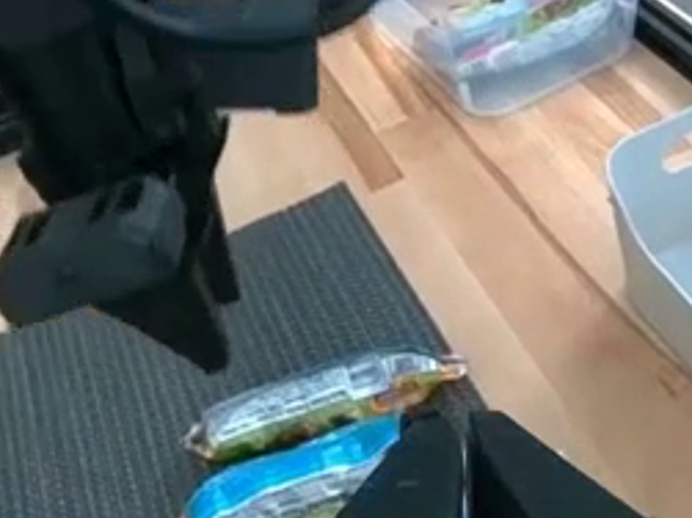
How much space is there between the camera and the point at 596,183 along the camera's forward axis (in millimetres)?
510

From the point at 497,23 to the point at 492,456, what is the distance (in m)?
0.475

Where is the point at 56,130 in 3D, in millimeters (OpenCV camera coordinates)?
(-95, -42, 302)

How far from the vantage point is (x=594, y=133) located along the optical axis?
53.9 centimetres

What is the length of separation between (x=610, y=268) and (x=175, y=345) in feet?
0.776

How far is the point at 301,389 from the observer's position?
1.385 feet

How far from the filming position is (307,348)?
47.4 centimetres

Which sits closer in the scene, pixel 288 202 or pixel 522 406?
pixel 522 406

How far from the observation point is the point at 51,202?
1.059ft

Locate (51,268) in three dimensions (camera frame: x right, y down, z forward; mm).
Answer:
(-83, 3, 259)

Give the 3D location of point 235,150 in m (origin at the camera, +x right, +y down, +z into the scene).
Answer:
(-0.073, -0.073, 0.614)

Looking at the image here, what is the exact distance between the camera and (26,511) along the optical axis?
1.454ft

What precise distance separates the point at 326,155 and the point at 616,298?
0.724ft

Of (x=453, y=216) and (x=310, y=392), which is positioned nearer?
(x=310, y=392)

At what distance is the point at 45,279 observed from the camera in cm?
26.0

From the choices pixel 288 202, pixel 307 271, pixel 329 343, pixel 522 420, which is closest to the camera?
pixel 522 420

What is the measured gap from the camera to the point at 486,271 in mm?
482

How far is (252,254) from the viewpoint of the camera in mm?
536

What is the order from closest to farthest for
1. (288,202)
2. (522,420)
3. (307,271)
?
(522,420), (307,271), (288,202)

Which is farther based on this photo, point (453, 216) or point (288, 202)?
point (288, 202)

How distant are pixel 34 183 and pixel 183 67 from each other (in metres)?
0.068

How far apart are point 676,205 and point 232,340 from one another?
0.242m

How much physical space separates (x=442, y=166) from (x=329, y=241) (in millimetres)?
86
